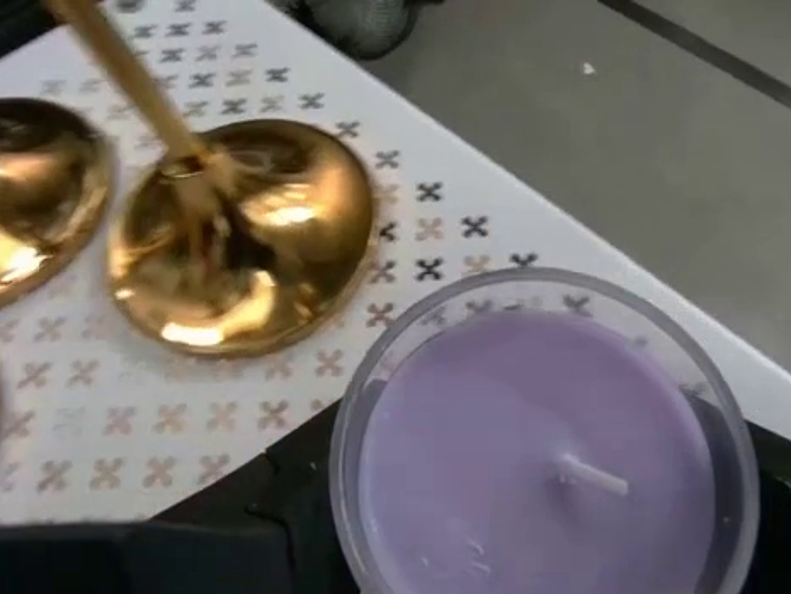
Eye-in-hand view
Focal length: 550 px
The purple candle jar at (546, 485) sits 0.038 metres from the gripper's fingertips.
